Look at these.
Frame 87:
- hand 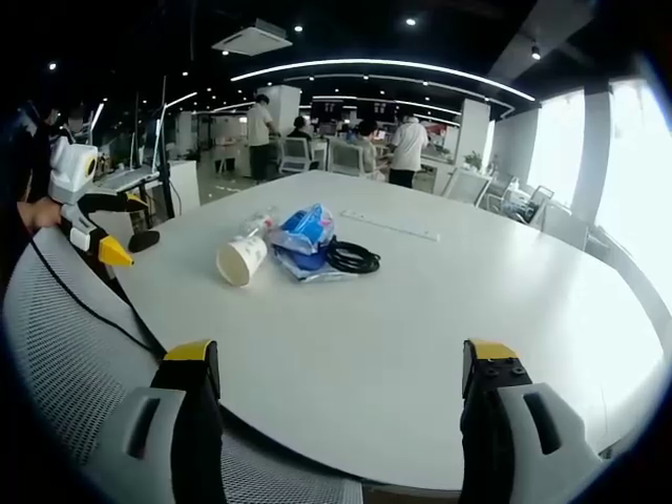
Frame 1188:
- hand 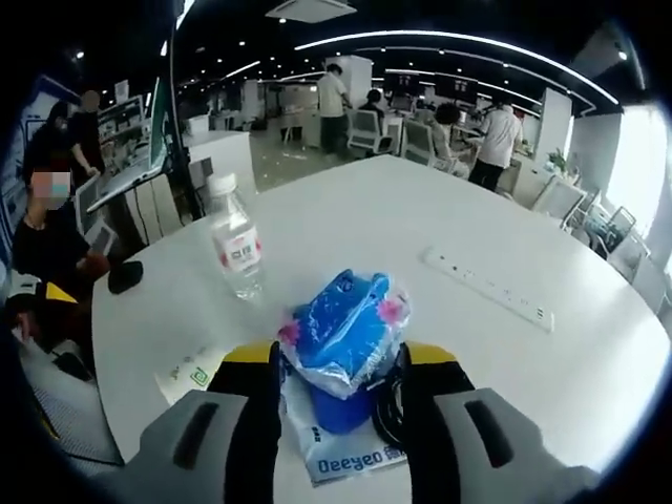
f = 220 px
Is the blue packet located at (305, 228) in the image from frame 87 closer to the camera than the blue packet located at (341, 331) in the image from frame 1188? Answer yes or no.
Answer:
No
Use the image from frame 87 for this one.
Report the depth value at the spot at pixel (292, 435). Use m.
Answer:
About 0.16 m
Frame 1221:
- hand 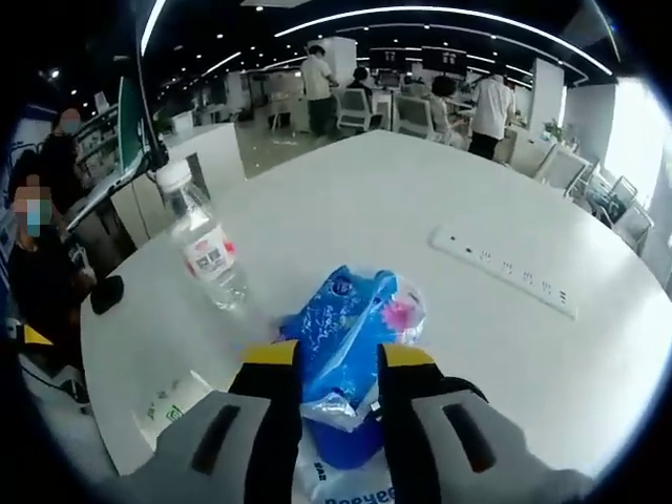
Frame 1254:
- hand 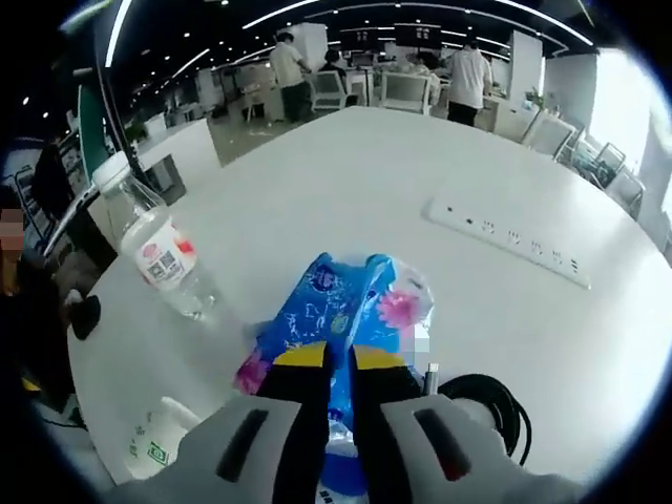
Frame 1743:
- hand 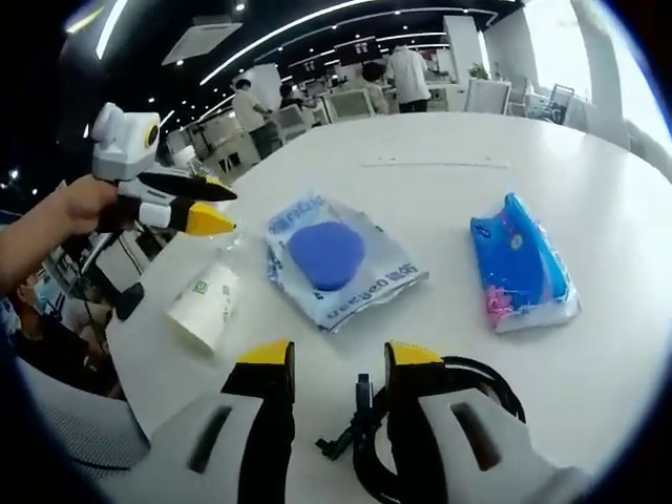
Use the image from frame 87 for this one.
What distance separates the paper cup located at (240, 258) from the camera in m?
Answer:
About 0.32 m
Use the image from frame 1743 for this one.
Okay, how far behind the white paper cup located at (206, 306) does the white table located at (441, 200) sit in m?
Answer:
About 0.10 m
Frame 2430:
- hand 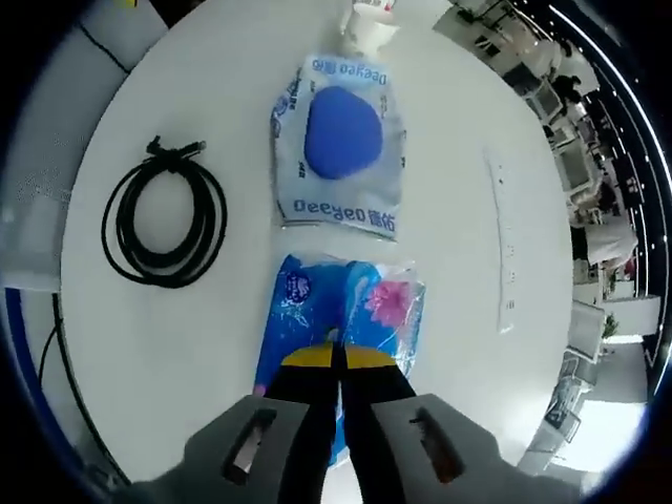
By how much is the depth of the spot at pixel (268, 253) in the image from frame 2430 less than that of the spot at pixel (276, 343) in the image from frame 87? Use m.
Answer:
0.09 m
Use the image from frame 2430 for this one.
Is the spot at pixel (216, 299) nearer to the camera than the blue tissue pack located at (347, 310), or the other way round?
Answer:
The blue tissue pack located at (347, 310)
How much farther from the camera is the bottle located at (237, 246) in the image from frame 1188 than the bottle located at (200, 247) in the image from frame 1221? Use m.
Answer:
0.06 m
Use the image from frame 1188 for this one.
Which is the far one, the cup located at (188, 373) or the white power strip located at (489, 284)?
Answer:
The white power strip
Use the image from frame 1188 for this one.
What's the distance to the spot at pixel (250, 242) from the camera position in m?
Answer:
About 0.24 m
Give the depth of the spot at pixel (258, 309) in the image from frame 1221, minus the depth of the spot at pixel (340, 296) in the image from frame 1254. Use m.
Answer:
0.11 m
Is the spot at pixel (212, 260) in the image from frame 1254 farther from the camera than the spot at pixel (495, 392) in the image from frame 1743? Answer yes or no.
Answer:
Yes
